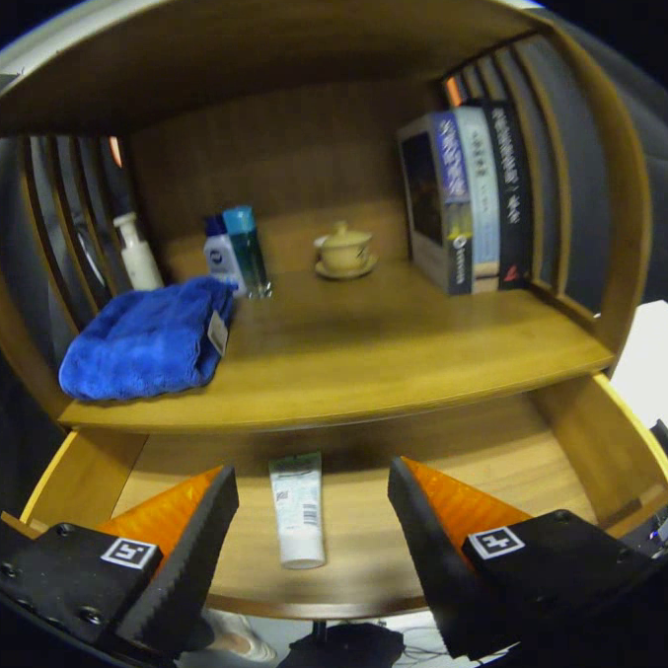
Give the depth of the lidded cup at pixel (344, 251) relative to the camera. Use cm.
42.8 centimetres

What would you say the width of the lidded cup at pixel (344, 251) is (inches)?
2.8 inches

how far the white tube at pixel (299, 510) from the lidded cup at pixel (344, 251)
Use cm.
36.5 centimetres

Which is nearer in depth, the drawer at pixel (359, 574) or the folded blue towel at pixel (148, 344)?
the drawer

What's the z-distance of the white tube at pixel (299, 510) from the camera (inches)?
9.7 inches

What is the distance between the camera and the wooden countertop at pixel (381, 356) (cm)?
27.9 centimetres

